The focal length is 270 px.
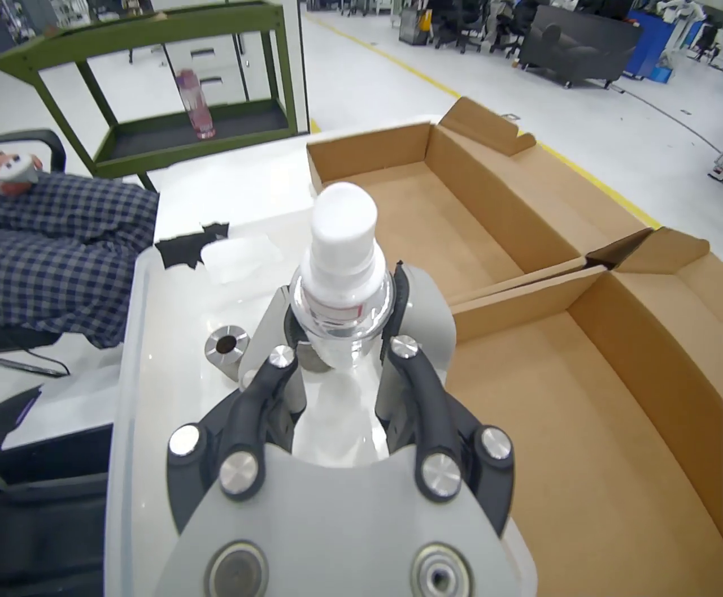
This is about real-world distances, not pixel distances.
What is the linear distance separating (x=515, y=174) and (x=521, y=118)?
232.8cm

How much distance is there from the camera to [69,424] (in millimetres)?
459

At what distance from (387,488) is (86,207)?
2.495 ft

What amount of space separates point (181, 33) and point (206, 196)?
542 mm

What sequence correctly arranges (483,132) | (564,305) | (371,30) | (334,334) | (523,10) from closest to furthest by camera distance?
(334,334)
(564,305)
(483,132)
(523,10)
(371,30)

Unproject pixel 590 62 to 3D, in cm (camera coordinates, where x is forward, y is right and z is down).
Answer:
(241.2, 246.4, -232.6)

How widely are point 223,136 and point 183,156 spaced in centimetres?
19.8

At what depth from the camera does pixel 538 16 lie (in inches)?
98.15

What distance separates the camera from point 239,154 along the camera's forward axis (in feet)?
1.714

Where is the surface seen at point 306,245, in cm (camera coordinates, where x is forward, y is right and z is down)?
(28.7, -4.7, -4.7)

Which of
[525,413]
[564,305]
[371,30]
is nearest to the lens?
[525,413]

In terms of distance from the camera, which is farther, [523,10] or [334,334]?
[523,10]

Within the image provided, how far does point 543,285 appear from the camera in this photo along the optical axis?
0.233 metres

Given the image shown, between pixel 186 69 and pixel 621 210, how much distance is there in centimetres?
122.7

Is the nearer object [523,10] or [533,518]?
[533,518]

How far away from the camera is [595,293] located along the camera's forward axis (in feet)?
0.834

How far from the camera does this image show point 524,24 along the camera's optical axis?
3.078 m

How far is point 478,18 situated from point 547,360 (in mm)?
4785

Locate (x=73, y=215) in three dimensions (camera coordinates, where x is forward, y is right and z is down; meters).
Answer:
(0.520, -0.565, -0.154)

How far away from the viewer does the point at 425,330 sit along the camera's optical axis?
0.102 m

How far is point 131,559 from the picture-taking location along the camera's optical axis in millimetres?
131

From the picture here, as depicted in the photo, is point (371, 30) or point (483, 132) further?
point (371, 30)

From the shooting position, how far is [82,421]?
0.463 meters
